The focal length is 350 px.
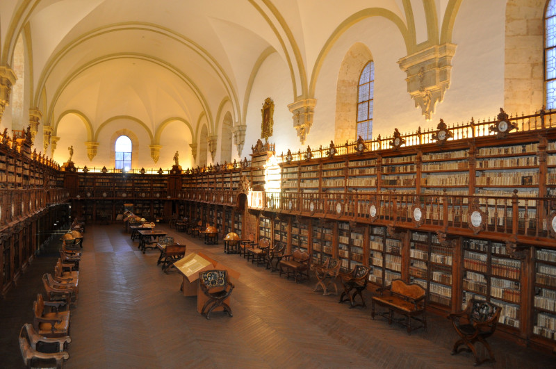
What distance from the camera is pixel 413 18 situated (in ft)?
31.1

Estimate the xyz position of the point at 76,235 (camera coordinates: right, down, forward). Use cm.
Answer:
(-714, 182, 1255)

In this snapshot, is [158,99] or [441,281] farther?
[158,99]

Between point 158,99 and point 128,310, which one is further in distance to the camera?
point 158,99

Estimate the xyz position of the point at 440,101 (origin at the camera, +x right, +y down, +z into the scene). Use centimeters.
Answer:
(408, -207, 888)

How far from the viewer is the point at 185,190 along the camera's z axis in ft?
82.4

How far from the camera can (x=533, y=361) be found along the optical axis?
18.5ft

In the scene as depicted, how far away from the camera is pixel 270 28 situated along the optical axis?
14.6 meters

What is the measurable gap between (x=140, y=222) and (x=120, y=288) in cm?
874

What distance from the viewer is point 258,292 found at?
9.05 metres

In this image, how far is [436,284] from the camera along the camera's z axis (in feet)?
26.0

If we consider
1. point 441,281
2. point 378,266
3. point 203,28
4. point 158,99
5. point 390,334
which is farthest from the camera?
point 158,99

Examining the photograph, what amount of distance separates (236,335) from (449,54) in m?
8.04

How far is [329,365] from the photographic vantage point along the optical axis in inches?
211

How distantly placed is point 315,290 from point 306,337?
3.02 meters

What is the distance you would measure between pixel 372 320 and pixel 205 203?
16134 millimetres

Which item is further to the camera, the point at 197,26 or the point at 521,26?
the point at 197,26

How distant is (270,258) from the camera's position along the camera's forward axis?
11.6m

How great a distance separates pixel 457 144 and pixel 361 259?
4.12 m

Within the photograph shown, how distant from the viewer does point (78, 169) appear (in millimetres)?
26500

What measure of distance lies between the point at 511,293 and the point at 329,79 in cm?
931

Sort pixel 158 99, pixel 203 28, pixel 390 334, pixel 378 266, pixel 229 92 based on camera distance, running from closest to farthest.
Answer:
pixel 390 334 → pixel 378 266 → pixel 203 28 → pixel 229 92 → pixel 158 99

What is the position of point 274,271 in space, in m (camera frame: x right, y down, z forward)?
(-0.12, 2.80, 11.45)
